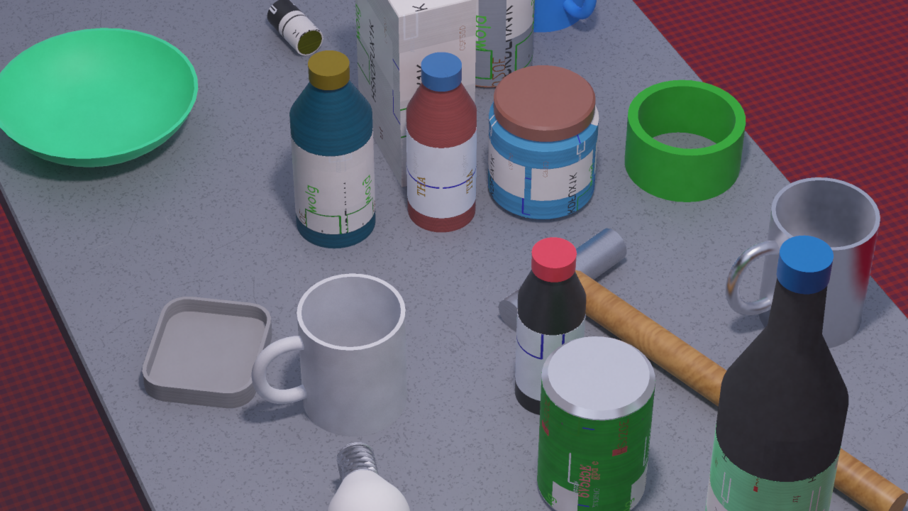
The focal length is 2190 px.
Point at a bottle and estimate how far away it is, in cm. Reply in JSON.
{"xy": [782, 399], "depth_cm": 127.1}
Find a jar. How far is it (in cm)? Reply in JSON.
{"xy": [543, 142], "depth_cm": 163.7}
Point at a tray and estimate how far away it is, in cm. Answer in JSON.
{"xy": [206, 352], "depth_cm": 158.4}
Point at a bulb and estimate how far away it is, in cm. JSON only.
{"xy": [364, 483], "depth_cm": 142.8}
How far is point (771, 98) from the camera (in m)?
2.899
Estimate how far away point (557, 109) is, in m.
1.642
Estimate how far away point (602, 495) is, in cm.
145.1
